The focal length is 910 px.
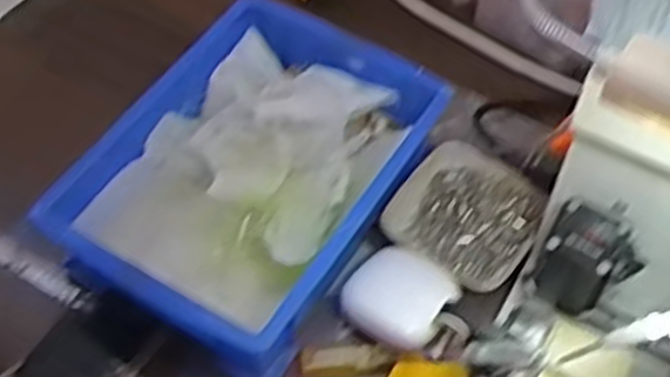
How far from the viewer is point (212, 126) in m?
0.65

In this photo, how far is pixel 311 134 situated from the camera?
24.70 inches

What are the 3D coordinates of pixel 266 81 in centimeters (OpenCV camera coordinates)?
(-5.1, -8.0, 67.7)

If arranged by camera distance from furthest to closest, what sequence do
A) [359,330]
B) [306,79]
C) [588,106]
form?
[306,79] → [359,330] → [588,106]

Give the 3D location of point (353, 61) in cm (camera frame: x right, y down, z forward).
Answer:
(1.4, -9.2, 65.8)

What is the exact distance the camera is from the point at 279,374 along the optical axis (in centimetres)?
58.3

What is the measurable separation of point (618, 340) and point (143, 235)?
32.5 cm

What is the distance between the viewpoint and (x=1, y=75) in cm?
73.5

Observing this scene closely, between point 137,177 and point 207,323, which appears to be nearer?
point 207,323

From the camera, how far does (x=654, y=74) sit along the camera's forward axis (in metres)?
0.25

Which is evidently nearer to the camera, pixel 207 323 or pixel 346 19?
pixel 207 323

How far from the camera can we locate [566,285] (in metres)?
0.57

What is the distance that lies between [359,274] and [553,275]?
12.7 centimetres

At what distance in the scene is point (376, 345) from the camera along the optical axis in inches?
22.90

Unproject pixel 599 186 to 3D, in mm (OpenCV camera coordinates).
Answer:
(155, -1, 528)

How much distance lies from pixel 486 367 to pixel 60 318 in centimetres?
29.5

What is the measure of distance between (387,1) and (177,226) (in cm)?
30.4

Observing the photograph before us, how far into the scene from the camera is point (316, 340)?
1.938 ft

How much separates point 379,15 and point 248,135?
22.2 cm

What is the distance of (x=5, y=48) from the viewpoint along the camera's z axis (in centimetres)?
76.3

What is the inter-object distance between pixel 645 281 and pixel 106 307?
348 mm

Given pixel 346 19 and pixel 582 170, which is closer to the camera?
pixel 582 170

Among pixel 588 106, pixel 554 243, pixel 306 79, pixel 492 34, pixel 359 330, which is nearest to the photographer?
pixel 588 106
